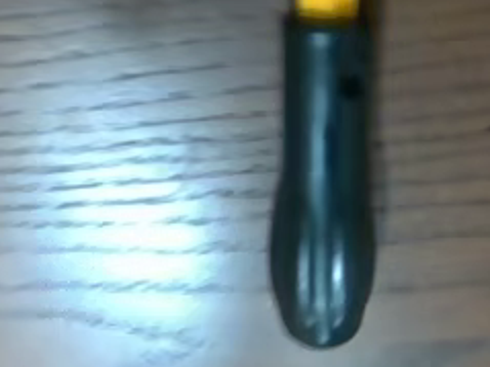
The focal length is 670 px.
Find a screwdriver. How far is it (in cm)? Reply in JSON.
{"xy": [322, 222], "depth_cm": 14.0}
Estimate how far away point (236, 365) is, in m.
0.179
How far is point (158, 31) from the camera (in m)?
0.141
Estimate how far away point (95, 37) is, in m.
0.143
